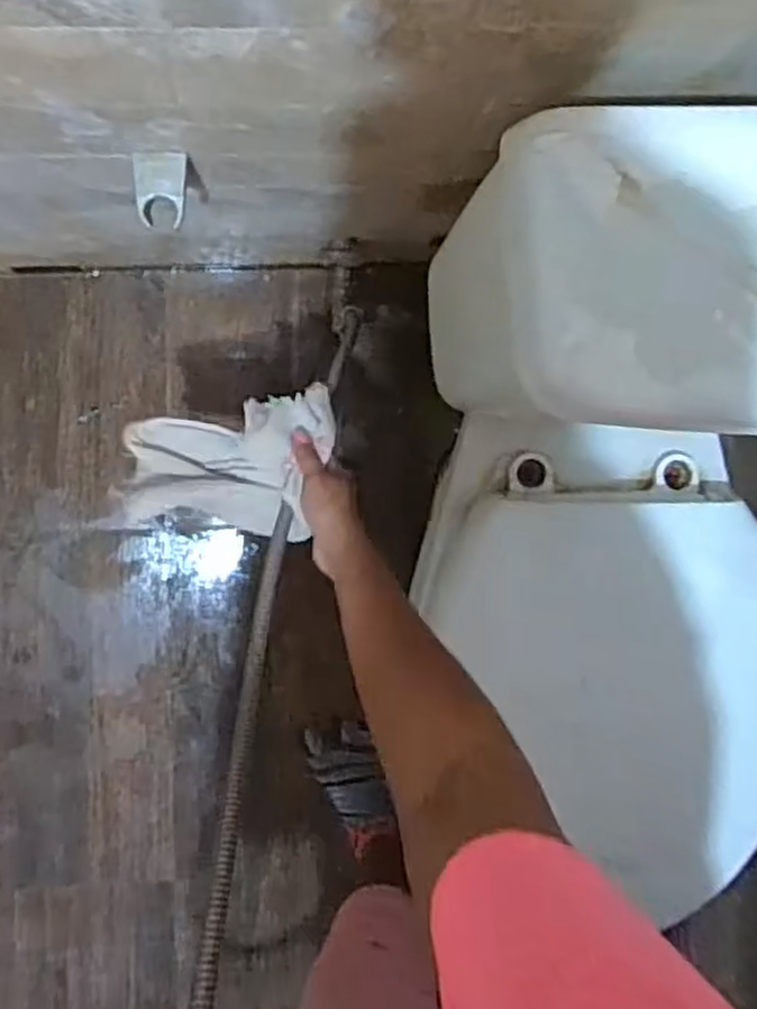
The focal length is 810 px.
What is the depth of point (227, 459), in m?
0.752
